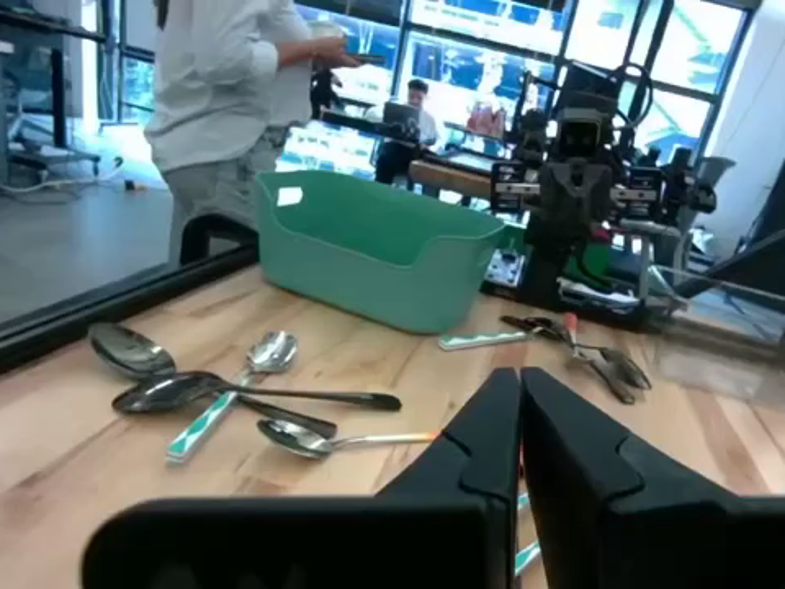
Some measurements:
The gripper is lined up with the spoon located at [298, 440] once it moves 12.5 cm left and 15.2 cm down.
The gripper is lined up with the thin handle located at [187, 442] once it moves 18.7 cm left and 14.0 cm down.
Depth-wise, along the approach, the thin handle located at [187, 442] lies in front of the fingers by 18.1 cm.
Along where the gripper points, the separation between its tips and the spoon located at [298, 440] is 20.1 cm.
